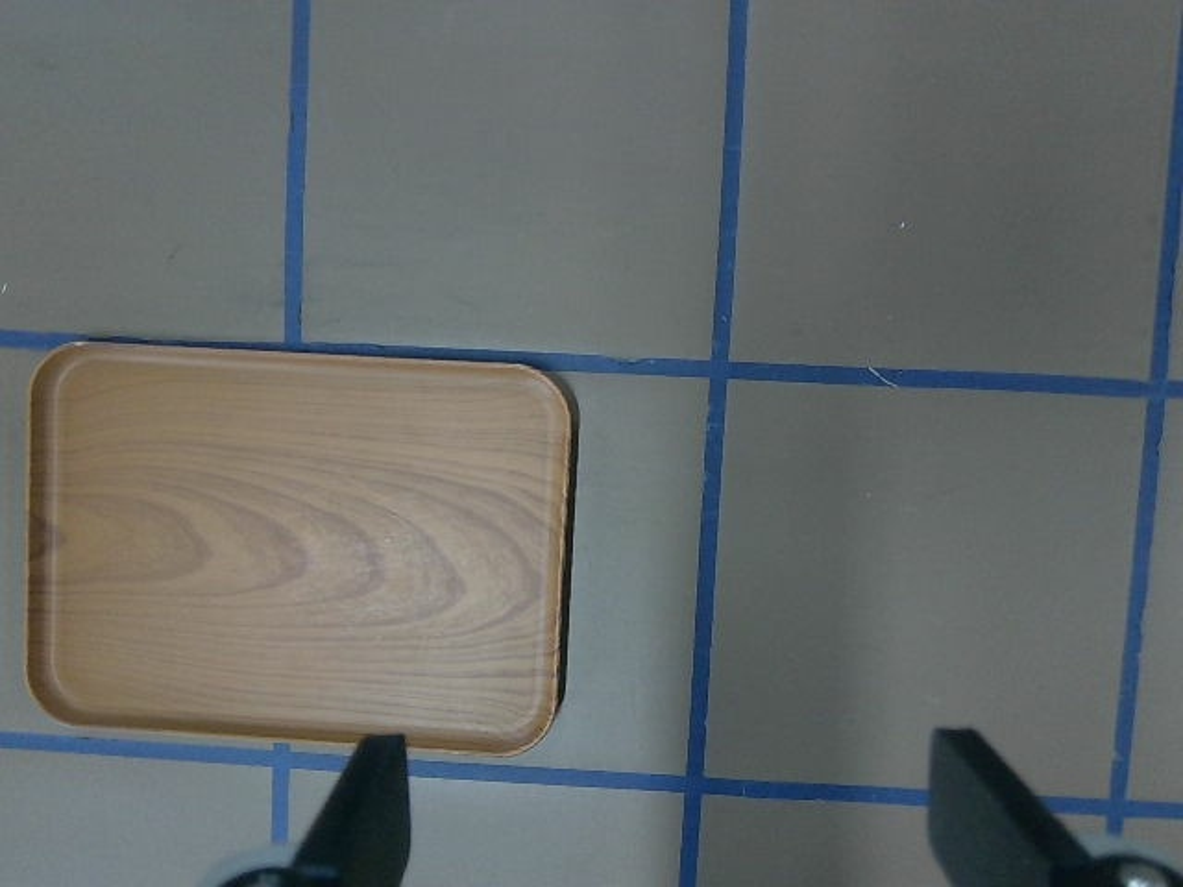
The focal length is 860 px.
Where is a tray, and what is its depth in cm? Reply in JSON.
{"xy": [296, 547], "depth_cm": 49.9}
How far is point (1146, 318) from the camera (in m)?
0.48
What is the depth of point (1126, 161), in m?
0.47
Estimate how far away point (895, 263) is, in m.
0.48
